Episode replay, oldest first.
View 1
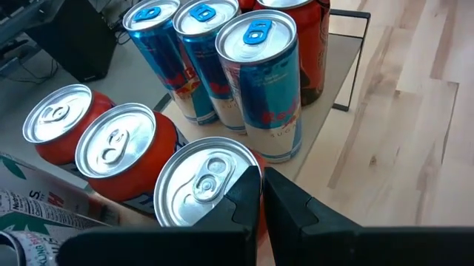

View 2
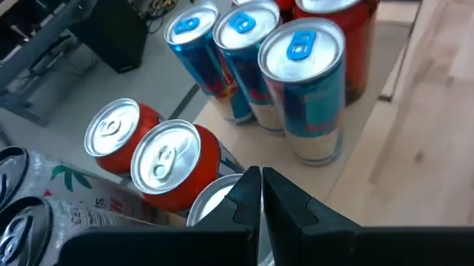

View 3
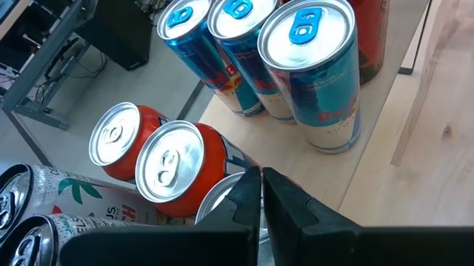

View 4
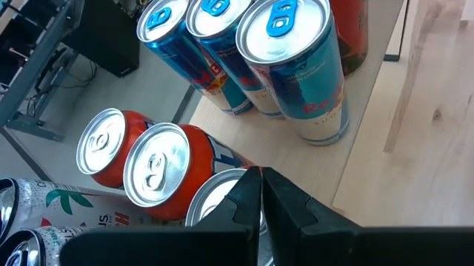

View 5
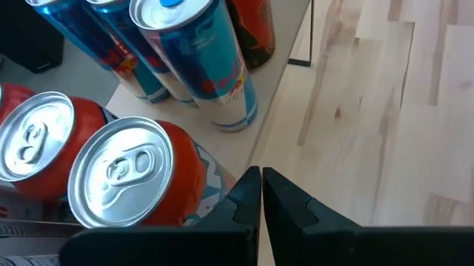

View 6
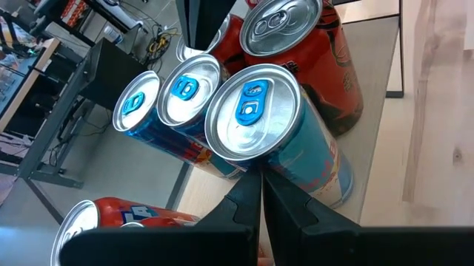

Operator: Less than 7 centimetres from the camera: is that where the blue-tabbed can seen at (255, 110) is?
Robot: no
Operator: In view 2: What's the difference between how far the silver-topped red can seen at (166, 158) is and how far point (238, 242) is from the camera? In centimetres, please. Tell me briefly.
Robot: Looks like 12.4 centimetres.
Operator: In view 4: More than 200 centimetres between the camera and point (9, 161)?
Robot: yes
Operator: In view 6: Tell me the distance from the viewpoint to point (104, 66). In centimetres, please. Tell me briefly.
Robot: That's 202.8 centimetres.
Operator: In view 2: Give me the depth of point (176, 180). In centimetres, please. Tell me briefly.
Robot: It's about 15.0 centimetres away.
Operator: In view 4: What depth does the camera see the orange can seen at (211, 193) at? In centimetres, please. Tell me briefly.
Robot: Close to 12.6 centimetres.
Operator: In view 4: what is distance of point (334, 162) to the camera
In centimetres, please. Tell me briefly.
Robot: Somewhere near 21.9 centimetres.
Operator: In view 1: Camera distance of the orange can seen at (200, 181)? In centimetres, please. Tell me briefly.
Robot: Depth: 11.5 centimetres.
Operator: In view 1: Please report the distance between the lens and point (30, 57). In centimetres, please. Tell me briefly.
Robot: I'd say 225.2 centimetres.
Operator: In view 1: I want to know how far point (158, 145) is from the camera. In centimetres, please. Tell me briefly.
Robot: Estimated at 14.4 centimetres.
